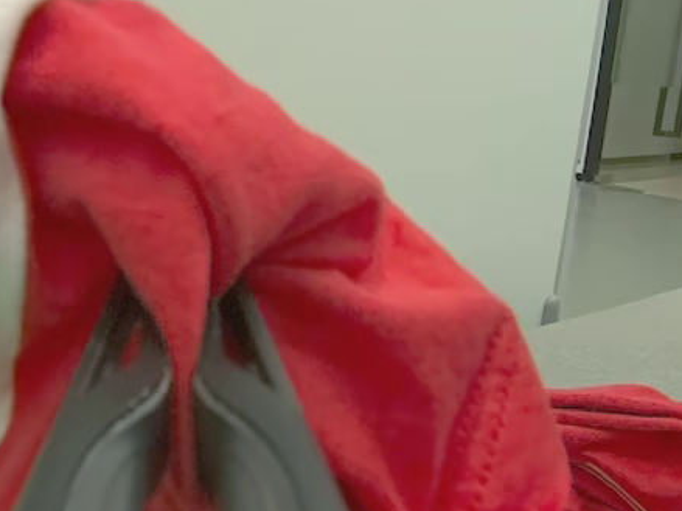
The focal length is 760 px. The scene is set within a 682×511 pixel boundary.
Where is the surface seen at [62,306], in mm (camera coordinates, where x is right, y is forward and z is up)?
(-34, 91, -7)

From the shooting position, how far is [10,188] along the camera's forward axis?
8.3 centimetres

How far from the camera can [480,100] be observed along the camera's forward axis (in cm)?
126.6

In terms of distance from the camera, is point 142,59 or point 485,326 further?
point 485,326

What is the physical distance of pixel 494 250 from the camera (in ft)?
4.55

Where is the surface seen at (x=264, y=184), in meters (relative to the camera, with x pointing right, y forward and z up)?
(-0.009, 0.089, 0.008)

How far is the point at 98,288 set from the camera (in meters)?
0.09

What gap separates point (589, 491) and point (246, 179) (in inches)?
19.94

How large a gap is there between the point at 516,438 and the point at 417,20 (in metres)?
1.06

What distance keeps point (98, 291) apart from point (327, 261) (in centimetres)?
3.2

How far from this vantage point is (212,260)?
0.280 feet

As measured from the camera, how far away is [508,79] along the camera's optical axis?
51.22 inches

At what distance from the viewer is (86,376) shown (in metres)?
0.08

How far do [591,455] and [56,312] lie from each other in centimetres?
49.2

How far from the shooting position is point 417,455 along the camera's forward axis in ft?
0.37

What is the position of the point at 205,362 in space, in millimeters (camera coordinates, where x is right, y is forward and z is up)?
(-14, 81, -12)

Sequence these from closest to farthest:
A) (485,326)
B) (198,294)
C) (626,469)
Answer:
1. (198,294)
2. (485,326)
3. (626,469)

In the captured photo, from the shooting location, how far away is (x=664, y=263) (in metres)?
3.23

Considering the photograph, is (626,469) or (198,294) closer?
(198,294)

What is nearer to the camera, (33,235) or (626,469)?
(33,235)

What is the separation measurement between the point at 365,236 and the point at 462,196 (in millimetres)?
1198

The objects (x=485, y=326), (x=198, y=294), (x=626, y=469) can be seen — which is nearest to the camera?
(x=198, y=294)

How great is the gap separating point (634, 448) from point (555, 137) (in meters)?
0.99
